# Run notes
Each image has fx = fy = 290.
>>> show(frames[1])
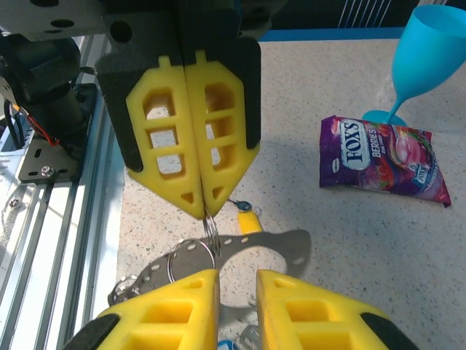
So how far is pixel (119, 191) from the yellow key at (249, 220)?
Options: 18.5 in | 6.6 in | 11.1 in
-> 6.6 in
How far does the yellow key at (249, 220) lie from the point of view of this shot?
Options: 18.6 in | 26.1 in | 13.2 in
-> 13.2 in
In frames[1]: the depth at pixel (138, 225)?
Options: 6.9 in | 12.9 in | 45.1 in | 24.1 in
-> 12.9 in
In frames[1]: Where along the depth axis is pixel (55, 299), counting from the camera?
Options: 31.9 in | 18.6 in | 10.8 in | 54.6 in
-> 10.8 in
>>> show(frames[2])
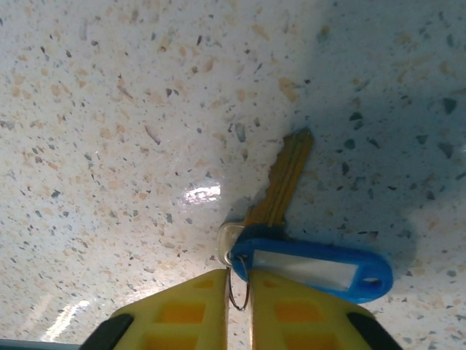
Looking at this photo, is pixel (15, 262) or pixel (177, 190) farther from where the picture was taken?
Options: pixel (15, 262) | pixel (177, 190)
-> pixel (15, 262)
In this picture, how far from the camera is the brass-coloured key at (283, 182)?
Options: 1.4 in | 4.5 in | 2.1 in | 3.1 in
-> 3.1 in
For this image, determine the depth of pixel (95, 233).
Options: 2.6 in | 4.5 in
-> 4.5 in
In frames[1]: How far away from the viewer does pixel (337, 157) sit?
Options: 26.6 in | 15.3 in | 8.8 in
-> 15.3 in
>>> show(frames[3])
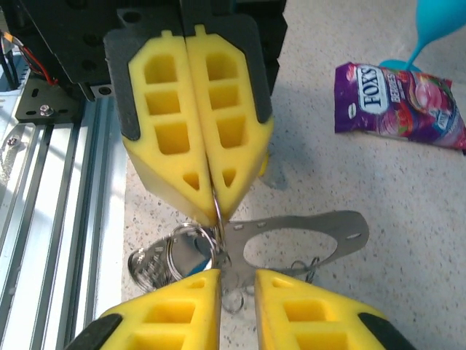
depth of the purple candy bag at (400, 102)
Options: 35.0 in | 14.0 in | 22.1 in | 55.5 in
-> 14.0 in
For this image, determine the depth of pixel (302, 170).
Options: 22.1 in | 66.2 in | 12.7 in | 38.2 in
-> 12.7 in
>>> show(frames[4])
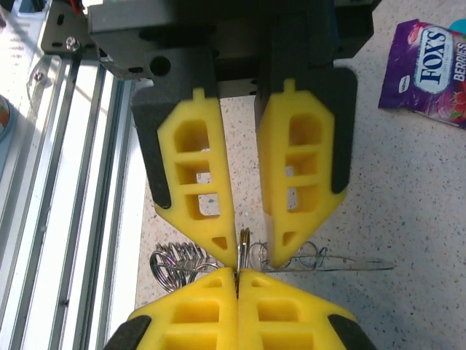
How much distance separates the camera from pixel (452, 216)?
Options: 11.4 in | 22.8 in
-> 11.4 in
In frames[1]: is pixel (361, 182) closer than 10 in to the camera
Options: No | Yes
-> No
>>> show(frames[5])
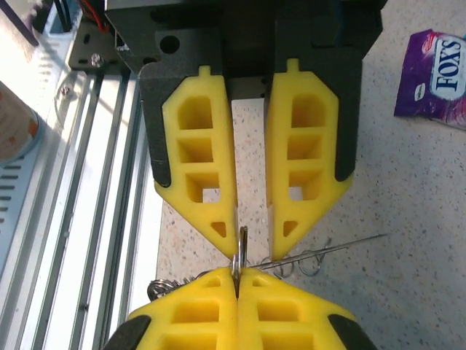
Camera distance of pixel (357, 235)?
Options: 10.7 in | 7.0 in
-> 10.7 in
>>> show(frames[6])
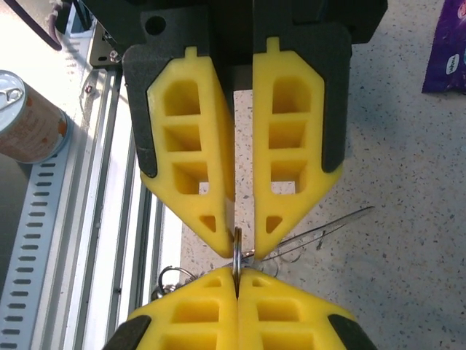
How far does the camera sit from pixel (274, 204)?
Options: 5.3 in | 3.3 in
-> 3.3 in
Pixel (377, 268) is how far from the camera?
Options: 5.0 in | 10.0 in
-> 10.0 in
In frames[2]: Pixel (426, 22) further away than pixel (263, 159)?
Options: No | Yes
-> No
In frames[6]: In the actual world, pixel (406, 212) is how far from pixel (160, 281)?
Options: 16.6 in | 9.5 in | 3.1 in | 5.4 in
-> 9.5 in
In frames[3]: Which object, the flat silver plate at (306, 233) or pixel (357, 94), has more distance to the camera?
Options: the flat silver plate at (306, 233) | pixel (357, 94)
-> pixel (357, 94)
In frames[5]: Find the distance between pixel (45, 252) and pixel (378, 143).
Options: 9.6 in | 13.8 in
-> 13.8 in
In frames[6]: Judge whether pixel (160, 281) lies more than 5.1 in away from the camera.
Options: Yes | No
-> Yes
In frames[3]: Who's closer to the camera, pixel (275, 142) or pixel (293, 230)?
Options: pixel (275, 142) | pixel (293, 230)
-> pixel (293, 230)
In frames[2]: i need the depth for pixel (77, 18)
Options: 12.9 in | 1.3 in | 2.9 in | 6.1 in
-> 2.9 in
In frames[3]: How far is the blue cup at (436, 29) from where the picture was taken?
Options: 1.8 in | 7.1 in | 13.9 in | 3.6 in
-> 13.9 in
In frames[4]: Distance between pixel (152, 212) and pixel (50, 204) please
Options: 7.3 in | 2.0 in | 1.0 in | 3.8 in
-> 3.8 in
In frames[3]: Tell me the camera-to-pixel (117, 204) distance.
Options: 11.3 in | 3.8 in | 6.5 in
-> 11.3 in
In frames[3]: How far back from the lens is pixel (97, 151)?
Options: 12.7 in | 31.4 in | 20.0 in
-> 12.7 in
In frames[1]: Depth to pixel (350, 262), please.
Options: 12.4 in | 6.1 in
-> 12.4 in
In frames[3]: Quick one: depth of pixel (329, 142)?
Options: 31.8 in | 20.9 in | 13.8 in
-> 13.8 in
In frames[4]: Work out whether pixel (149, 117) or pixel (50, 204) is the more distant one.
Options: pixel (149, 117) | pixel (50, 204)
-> pixel (50, 204)
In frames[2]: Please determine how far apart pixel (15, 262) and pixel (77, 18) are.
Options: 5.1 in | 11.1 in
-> 5.1 in
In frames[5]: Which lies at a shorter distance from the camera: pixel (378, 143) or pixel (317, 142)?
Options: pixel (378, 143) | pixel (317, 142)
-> pixel (317, 142)
